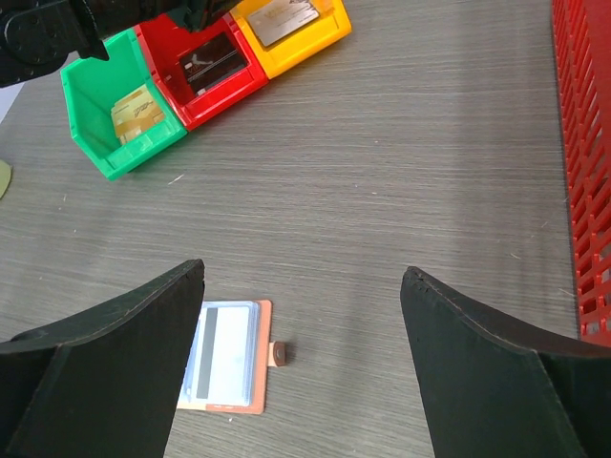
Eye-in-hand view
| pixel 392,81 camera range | 44.0 cm |
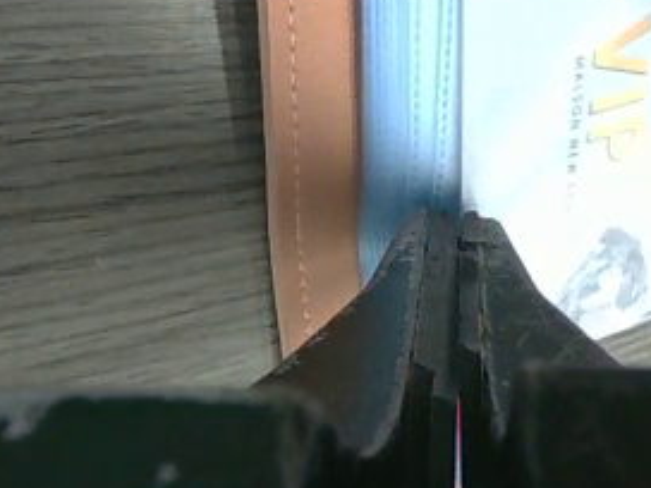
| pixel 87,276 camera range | 13.2 cm |
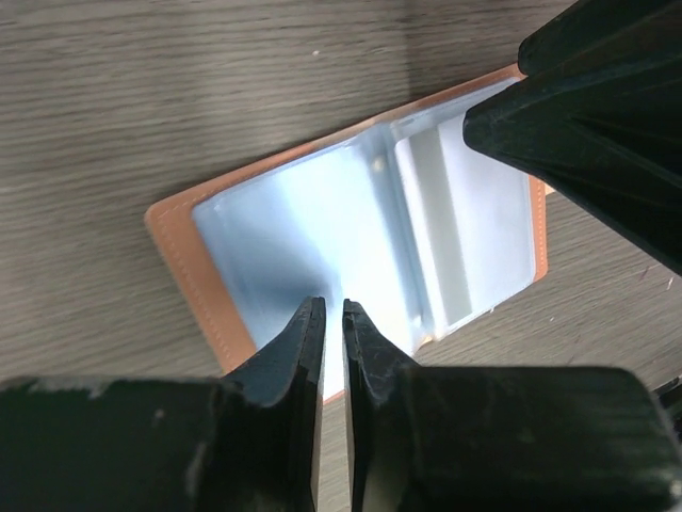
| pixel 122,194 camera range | 12.5 cm |
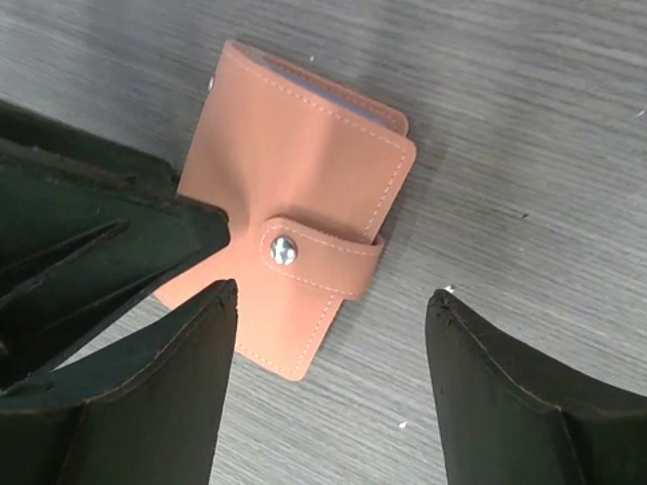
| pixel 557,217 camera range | 16.8 cm |
